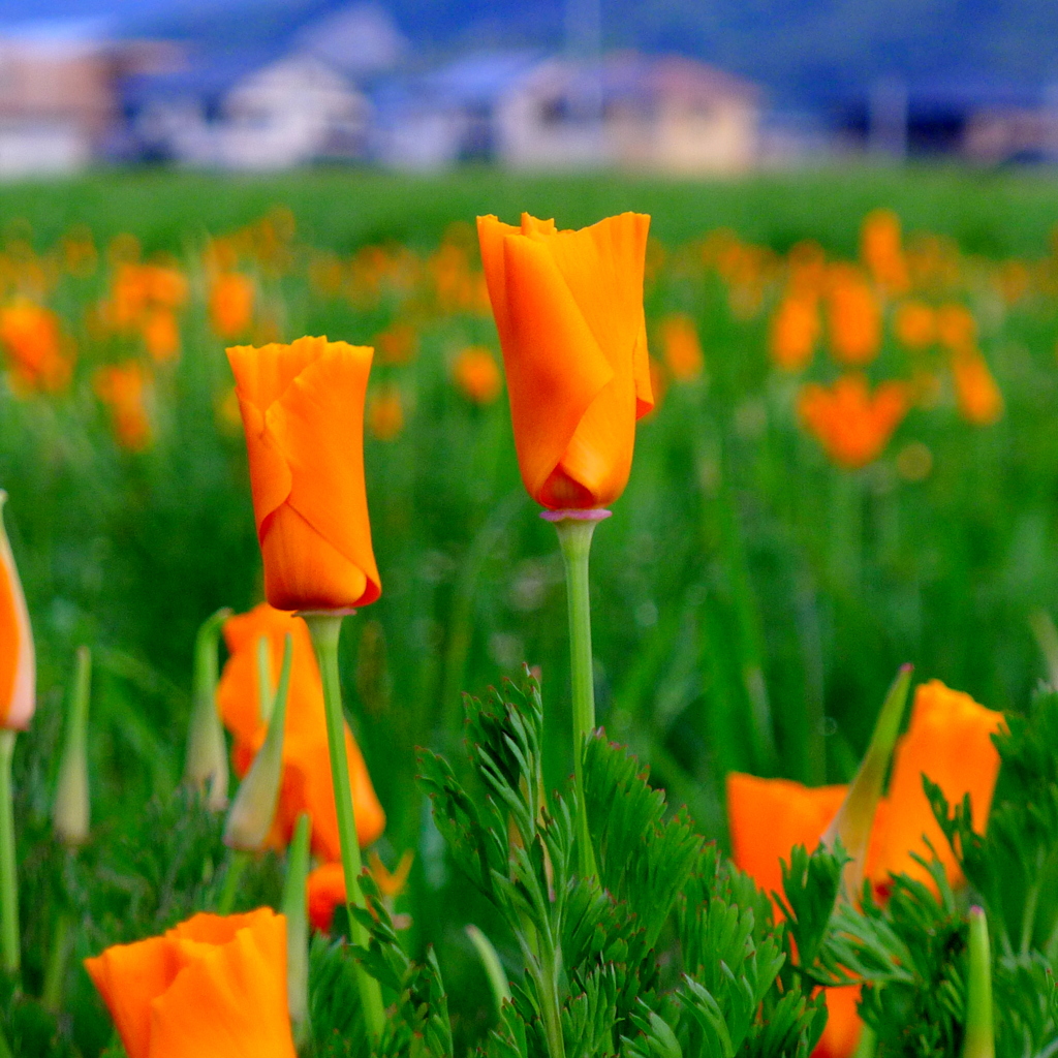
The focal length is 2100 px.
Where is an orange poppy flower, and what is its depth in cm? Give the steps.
Location: (570, 350)
Opposite edges: (552, 221), (583, 507)
Apparent span = √((583 − 552)² + (507 − 221)²) = 288 px
True span ≈ 4.0 cm
Distance from the camera = focal length × true span / apparent span = 2100 × 4.0 / 288 = 29.2 cm
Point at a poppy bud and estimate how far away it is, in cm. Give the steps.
Location: (75, 760)
Opposite edges: (69, 843), (84, 647)
Apparent span = √((84 − 69)² + (843 − 647)²) = 197 px
True span ≈ 3.4 cm
Distance from the camera = focal length × true span / apparent span = 2100 × 3.4 / 197 = 36.2 cm
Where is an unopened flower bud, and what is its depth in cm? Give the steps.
Location: (262, 775)
Opposite edges: (244, 848), (288, 632)
Apparent span = √((288 − 244)² + (848 − 632)²) = 220 px
True span ≈ 3.4 cm
Distance from the camera = focal length × true span / apparent span = 2100 × 3.4 / 220 = 32.5 cm
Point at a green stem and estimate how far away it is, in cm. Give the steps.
Location: (343, 801)
Opposite edges: (320, 611), (375, 1039)
Apparent span = √((375 − 320)² + (1039 − 611)²) = 432 px
True span ≈ 5.9 cm
Distance from the camera = focal length × true span / apparent span = 2100 × 5.9 / 432 = 28.7 cm
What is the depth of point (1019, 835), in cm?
29.0
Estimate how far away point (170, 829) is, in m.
0.36
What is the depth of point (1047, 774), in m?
0.29
